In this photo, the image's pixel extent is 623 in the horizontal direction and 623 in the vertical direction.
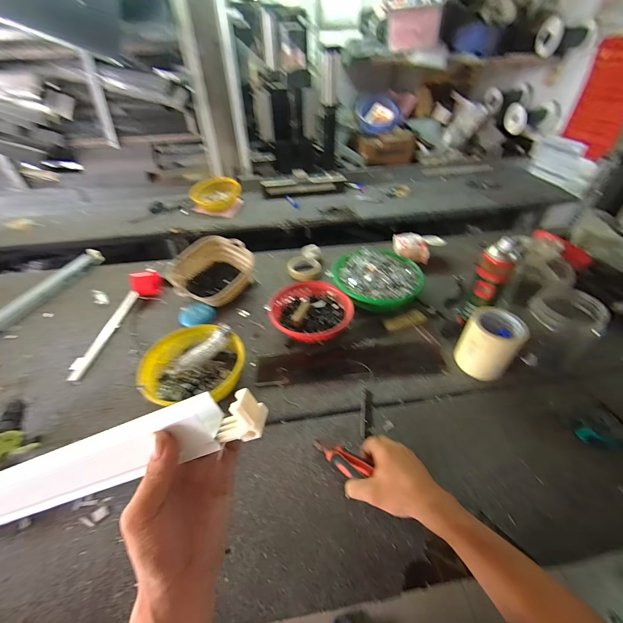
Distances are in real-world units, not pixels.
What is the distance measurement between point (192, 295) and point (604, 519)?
2.956 ft

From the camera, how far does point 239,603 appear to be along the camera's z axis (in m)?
0.389

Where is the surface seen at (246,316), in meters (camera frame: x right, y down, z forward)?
(-0.178, 0.015, 0.805)

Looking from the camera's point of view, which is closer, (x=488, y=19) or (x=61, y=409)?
(x=61, y=409)

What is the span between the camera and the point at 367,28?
1.735 m

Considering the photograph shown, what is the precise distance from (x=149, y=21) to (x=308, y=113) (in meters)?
0.791

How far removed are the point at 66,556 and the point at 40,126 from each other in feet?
6.667

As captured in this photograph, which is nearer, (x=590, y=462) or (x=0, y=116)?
(x=590, y=462)

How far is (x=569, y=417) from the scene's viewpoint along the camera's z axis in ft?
1.791

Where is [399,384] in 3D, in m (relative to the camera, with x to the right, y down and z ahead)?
(0.186, 0.155, 0.623)

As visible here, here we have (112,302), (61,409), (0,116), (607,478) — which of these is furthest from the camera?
(0,116)

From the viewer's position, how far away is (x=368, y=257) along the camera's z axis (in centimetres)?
85.2

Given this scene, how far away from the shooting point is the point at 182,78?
4.792 feet

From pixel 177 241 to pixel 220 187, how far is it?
389mm

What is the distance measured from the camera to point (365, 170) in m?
1.935

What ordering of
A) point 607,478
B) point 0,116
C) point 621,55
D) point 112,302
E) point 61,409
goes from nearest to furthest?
point 607,478 → point 61,409 → point 112,302 → point 621,55 → point 0,116

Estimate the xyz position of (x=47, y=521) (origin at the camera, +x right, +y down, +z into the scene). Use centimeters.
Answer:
(-41.7, 33.1, 46.5)

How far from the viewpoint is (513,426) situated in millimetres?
552

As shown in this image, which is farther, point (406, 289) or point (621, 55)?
point (621, 55)

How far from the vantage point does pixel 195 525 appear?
25.2cm

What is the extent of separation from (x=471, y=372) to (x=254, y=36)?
178.8 cm

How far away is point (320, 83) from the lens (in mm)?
1499

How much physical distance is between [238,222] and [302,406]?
1191mm
